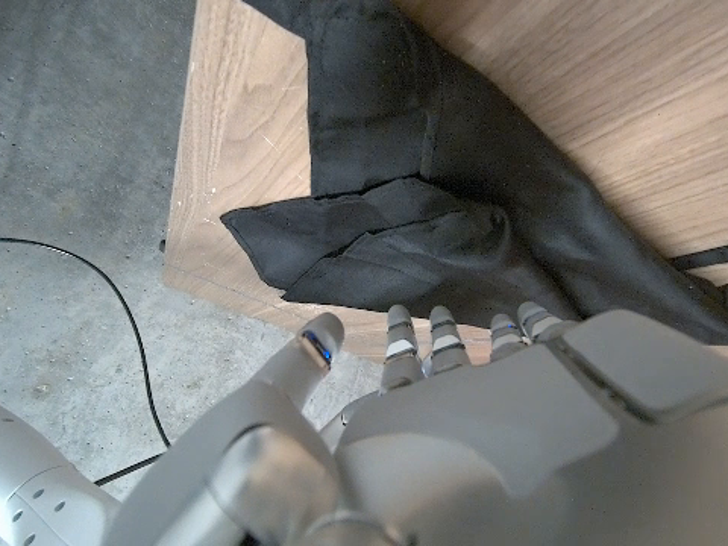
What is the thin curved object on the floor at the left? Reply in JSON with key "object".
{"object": "cable"}
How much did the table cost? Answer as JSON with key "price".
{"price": "can't tell from the photo"}
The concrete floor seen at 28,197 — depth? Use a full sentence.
The image puts the concrete floor seen at 28,197 at a depth of 808mm.
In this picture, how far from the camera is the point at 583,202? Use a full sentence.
The point at 583,202 lies at roughly 194mm from the camera.
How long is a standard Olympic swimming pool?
An Olympic swimming pool is 50 metres long.
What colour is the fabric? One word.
Black
